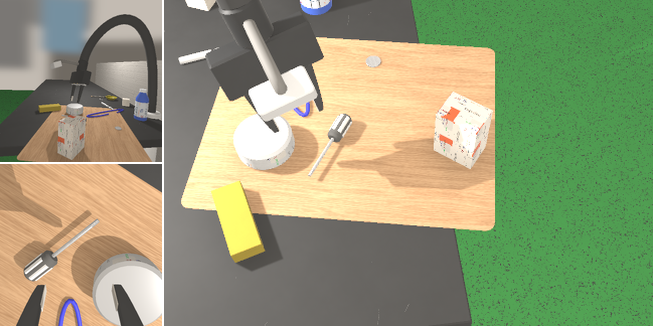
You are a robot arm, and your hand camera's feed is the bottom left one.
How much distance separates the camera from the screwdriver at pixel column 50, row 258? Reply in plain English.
The screwdriver at pixel column 50, row 258 sits about 8.5 inches away.
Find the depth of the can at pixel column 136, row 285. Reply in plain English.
Looks like 7.7 inches.
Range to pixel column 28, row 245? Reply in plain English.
Roughly 9.3 inches from the viewpoint.
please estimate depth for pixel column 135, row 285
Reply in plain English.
I'd estimate 7.7 inches.
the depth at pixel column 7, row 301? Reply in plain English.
Roughly 10.4 inches.
